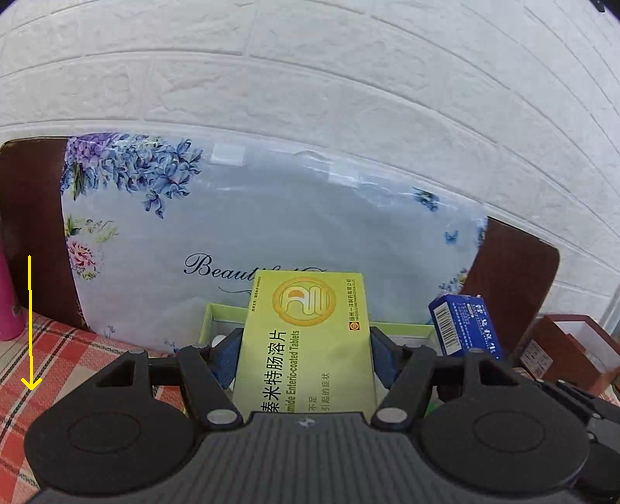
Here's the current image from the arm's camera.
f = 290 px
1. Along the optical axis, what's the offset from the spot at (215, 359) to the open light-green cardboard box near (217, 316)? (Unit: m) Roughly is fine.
About 0.18 metres further away.
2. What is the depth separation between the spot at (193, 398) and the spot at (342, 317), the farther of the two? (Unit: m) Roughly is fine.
by 0.08 metres
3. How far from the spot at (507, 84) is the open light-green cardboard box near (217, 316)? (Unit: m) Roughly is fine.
My estimate is 0.43 metres.
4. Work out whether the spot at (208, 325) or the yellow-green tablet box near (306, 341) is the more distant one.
It's the spot at (208, 325).
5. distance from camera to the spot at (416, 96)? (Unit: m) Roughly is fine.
I'd say 0.24 metres.
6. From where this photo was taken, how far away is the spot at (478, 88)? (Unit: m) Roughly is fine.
Roughly 0.23 metres from the viewpoint.
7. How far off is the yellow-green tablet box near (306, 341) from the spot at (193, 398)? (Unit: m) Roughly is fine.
0.07 metres
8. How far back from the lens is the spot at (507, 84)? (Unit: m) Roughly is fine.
The camera is 0.23 metres from the spot at (507, 84).
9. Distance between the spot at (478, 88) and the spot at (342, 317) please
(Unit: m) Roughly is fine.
Best guess: 0.30 metres.
